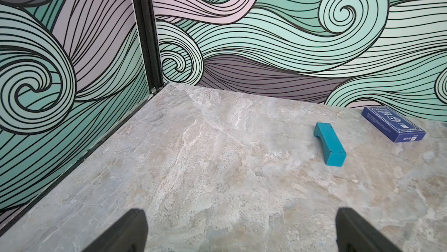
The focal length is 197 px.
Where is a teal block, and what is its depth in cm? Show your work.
Position in the image: (329, 144)
Edge pixels: (321, 123), (338, 166)
Size in the image = √((338 − 321)² + (166 − 123)²) = 46 px
Real size ≈ 7.5 cm
Depth = focal length × real size / size in the image = 197 × 7.5 / 46 = 32.1 cm
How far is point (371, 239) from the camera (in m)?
0.07
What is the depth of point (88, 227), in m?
0.21
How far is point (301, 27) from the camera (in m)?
0.43
